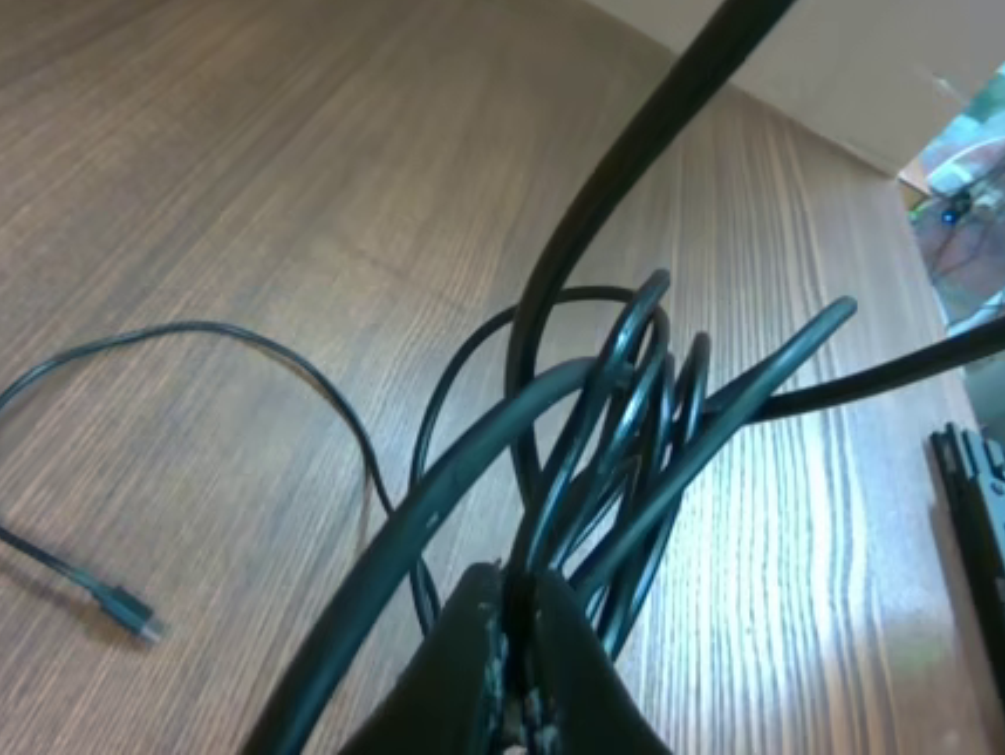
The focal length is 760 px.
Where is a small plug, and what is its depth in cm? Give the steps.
Position in the image: (122, 603)
Edge pixels: (99, 589), (159, 634)
Size in the image = √((159 − 99)² + (634 − 589)²) = 75 px
Actual size ≈ 2.6 cm
Distance = focal length × actual size ÷ size in the image = 760 × 2.6 ÷ 75 = 26.3 cm
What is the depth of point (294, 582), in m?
0.296
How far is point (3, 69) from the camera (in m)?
0.393
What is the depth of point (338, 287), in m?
0.399
